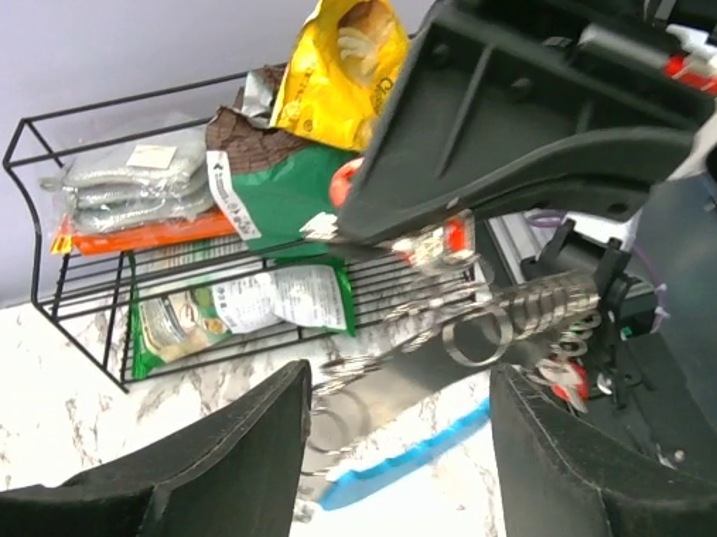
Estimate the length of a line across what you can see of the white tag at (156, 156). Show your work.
Real size ~ 4.1 cm
Endpoints: (132, 155), (172, 158)
Size in pixels = sqrt((172 - 132)**2 + (158 - 155)**2) = 40 px
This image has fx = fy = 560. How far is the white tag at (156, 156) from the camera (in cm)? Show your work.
Depth = focal length * real size / size in pixels = 560 * 4.1 / 40 = 57.4 cm
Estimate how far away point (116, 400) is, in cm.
64.3
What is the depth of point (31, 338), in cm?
70.7
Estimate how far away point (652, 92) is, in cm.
18.0
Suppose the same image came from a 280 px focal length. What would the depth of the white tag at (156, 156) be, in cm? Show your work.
Depth = focal length * real size / size in pixels = 280 * 4.1 / 40 = 28.7 cm
